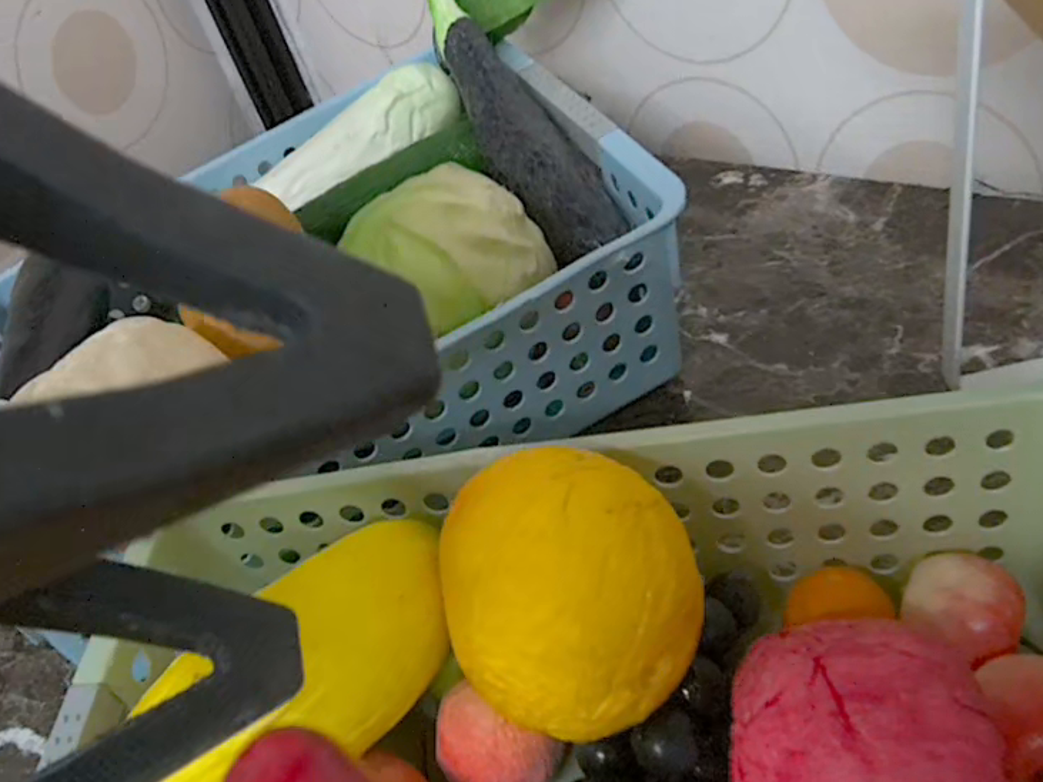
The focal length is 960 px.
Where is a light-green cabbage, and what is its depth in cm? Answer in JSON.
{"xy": [447, 230], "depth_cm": 34.4}
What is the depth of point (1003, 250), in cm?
40.0
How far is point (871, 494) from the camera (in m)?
0.28
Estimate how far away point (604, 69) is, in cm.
53.0
